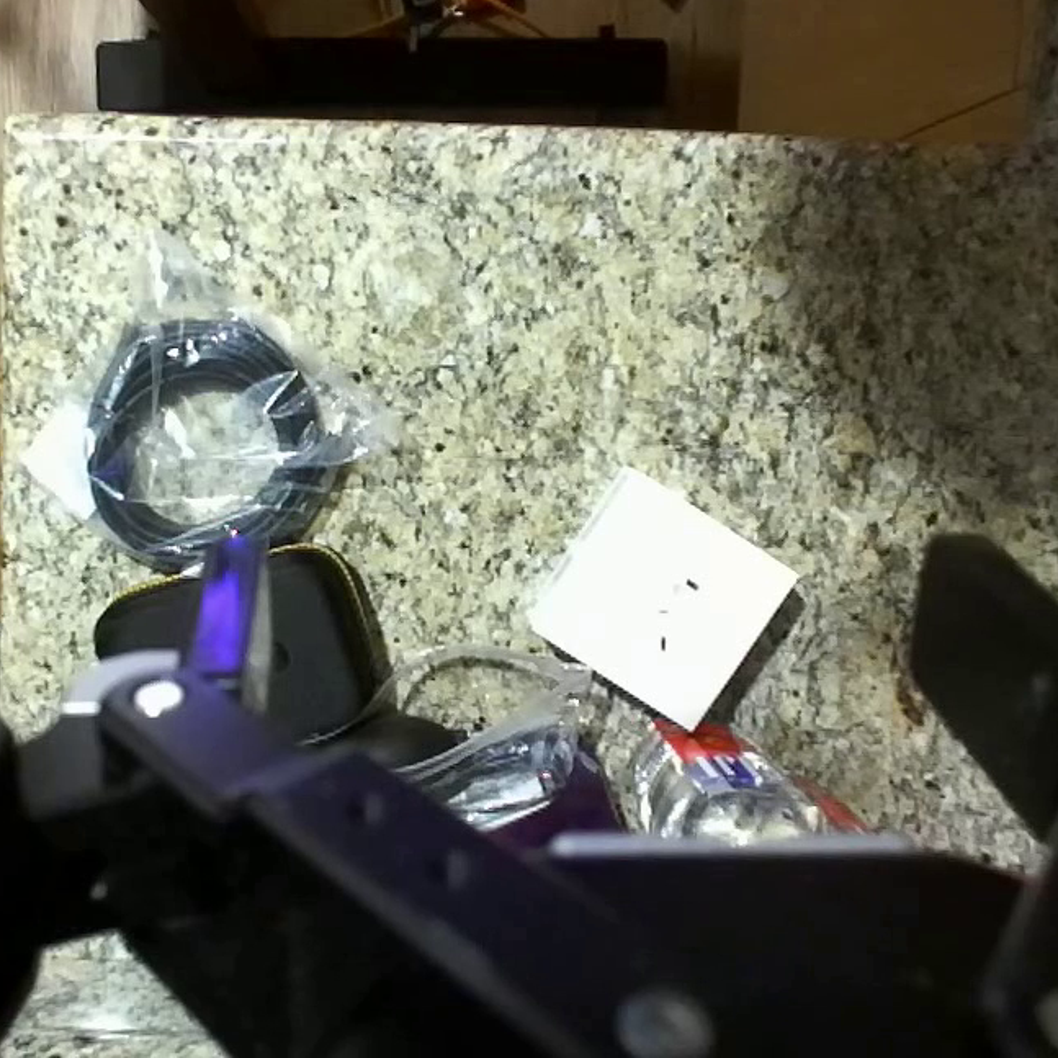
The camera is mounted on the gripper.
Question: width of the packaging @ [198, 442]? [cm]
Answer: Roughly 14 centimeters.

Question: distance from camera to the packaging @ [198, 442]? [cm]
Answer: Roughly 66 centimeters.

